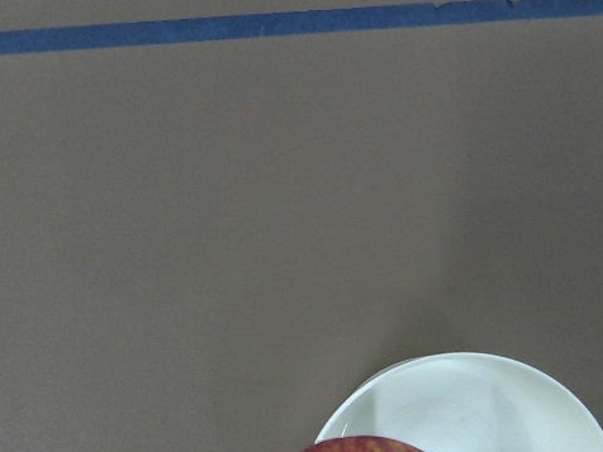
> What's the camera's distance to the bowl at (525, 446) (cm)?
About 25.2 cm
> What's the camera's distance to the point at (539, 401) (cm)?
About 24.5 cm
> What's the camera's distance to the point at (270, 431) (cm)?
About 26.8 cm
> What's the camera's distance to the point at (323, 372) (cm)?
About 26.5 cm
> What's the camera's distance to the point at (22, 113) (cm)?
About 28.2 cm
> What's the camera's distance to the point at (501, 324) (cm)?
About 25.9 cm
> distance camera the point at (354, 350)
(in cm)
About 26.5 cm
